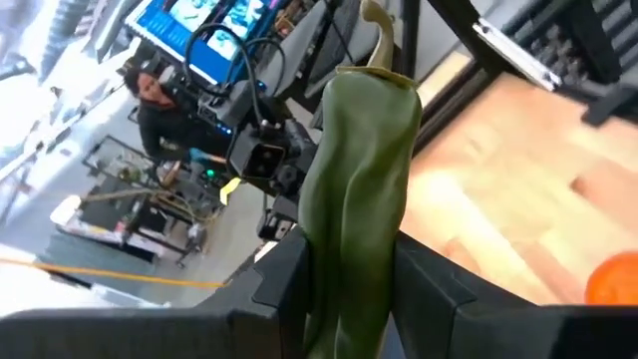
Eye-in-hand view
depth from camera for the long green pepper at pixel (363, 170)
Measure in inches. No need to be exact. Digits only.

4

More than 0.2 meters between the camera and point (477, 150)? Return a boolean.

True

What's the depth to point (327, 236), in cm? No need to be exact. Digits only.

9

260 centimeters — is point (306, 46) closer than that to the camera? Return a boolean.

True

